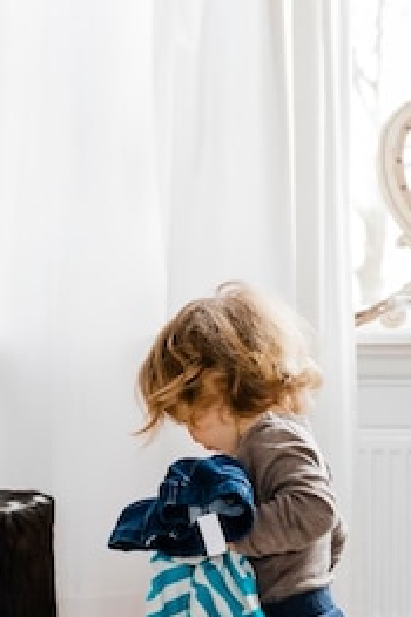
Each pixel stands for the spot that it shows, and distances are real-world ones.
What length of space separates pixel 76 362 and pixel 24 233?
10.1 inches

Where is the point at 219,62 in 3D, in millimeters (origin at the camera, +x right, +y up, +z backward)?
(24, 440, -3001)

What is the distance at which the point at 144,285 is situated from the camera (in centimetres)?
304

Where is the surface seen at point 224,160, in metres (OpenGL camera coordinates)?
(0.03, 0.27, -3.01)

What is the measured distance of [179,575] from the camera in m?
1.89

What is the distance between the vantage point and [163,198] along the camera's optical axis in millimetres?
3064

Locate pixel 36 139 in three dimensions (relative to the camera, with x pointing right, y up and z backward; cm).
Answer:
(-31, 31, -303)

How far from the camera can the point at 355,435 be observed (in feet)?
9.91

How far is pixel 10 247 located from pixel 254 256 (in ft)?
1.48

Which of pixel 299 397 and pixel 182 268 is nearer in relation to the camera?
pixel 299 397

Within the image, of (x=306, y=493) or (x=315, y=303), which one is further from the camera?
(x=315, y=303)

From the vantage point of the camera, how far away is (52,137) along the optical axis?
3035 millimetres

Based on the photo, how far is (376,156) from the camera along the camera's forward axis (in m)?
3.36

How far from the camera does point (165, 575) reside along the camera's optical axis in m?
1.90

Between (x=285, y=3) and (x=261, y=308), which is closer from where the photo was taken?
(x=261, y=308)

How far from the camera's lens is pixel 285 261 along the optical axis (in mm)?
2988

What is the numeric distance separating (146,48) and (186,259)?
396 mm

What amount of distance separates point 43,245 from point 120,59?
37 cm

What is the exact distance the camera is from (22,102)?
305cm

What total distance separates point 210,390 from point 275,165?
1.11 metres

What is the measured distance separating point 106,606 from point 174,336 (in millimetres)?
1210
